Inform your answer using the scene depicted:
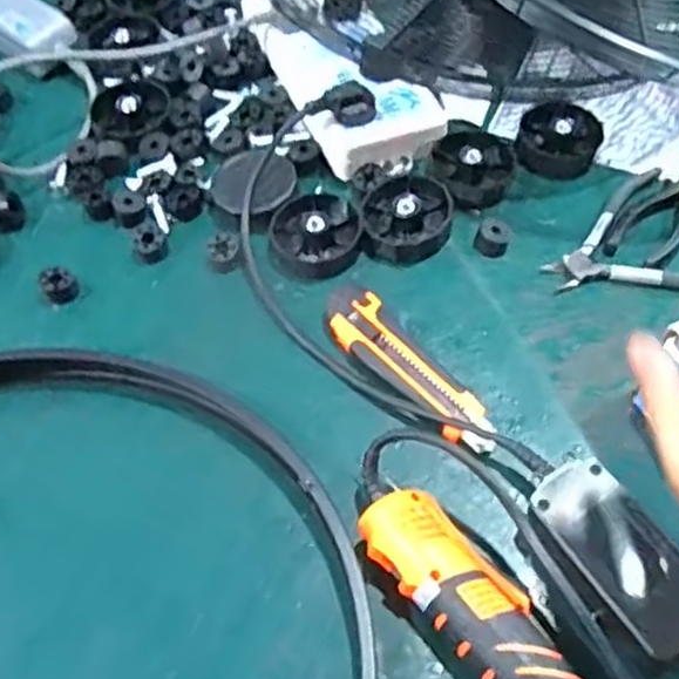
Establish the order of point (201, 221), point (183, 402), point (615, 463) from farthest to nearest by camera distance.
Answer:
point (201, 221)
point (183, 402)
point (615, 463)

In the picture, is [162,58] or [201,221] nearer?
[201,221]

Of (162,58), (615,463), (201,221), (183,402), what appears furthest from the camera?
(162,58)

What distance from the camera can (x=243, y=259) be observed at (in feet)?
1.98

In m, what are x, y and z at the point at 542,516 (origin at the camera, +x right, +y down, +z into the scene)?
(0.117, 0.102, 0.436)

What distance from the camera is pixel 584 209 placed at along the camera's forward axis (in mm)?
610

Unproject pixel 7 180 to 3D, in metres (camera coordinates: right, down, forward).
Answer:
(-0.259, -0.122, 0.660)

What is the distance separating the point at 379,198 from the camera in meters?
0.61

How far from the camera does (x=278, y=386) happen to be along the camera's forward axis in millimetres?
544

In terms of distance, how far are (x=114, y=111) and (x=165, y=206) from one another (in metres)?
0.11

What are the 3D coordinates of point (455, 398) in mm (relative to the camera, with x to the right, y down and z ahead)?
(78, 40, 516)

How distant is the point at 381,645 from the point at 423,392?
0.17 m

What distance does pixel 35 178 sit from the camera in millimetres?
668

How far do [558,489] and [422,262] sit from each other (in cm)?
21.7

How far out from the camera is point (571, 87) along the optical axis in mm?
700

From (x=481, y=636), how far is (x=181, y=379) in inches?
10.71

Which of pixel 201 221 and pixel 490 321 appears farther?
pixel 201 221

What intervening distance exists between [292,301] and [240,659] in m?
0.25

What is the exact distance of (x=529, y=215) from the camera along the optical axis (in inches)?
23.90

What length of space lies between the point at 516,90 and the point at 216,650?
514 mm

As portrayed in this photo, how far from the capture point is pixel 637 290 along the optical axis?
22.04 inches

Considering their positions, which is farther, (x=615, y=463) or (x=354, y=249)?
(x=354, y=249)

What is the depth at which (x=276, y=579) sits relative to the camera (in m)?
0.47
